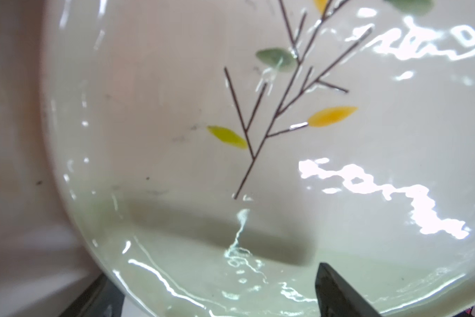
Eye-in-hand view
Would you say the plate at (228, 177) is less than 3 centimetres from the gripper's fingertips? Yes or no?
No

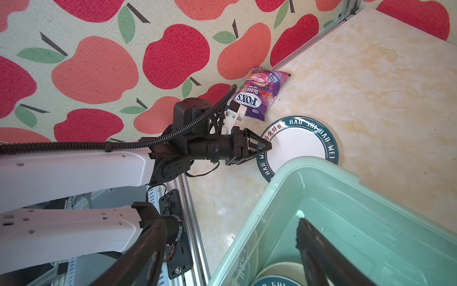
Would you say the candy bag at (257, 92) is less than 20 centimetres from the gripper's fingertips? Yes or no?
No

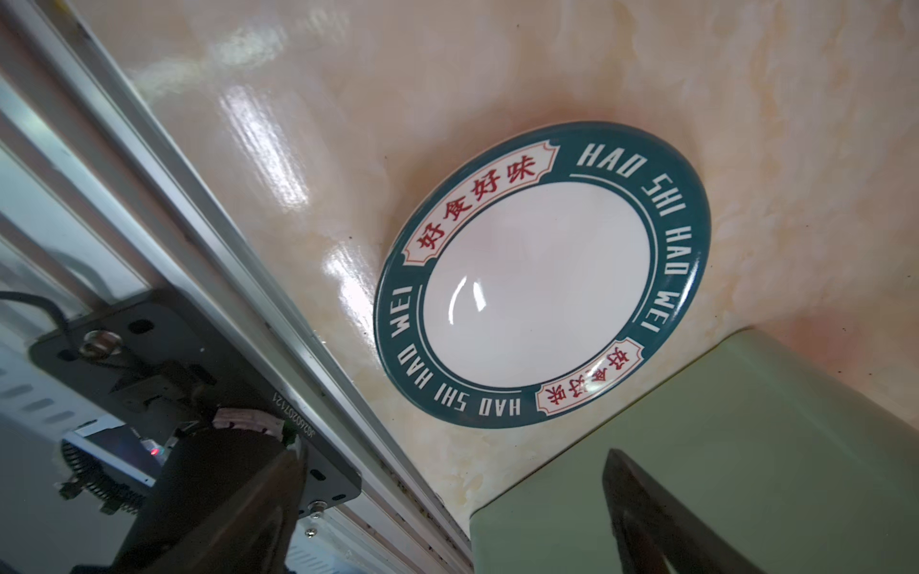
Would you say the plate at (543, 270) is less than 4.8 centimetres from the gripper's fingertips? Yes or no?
No

